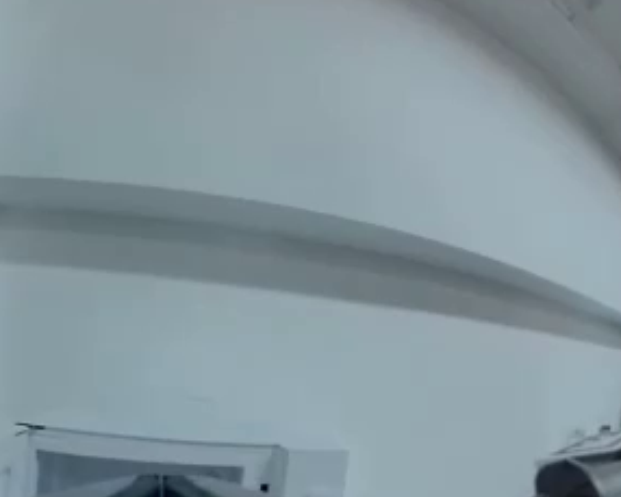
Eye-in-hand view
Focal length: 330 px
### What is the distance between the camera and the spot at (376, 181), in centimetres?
92.2 centimetres.

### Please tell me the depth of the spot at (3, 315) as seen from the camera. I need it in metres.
0.494 metres.

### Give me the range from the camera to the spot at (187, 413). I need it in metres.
0.639 metres.

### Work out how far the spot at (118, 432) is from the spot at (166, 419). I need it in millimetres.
350 millimetres.

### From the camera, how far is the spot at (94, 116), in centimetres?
62.2 centimetres.

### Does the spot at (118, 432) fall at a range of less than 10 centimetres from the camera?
Nope.

